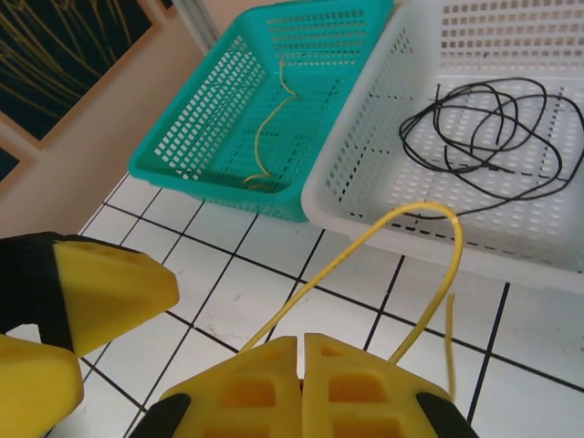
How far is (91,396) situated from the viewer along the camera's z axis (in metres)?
0.425

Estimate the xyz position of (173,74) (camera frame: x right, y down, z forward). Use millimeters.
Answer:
(-247, -310, 749)

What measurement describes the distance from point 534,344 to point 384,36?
36.0 cm

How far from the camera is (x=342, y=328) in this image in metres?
0.368

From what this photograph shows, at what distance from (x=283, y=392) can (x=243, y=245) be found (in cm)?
40.8

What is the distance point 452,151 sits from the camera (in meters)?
0.428

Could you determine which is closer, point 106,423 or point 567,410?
point 567,410

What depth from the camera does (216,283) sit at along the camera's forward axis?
450mm

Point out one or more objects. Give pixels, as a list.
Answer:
- yellow cable [423,206]

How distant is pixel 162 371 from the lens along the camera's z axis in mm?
411

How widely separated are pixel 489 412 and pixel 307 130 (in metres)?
0.403

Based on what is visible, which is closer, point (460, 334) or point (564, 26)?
point (460, 334)

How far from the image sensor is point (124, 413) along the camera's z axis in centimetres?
39.9

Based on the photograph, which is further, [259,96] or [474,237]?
[259,96]

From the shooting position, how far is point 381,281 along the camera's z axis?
37.9 cm

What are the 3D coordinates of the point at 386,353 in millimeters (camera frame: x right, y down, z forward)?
(90, 124, 341)

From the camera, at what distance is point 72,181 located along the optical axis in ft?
2.078

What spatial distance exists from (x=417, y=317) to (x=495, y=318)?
6.7 centimetres
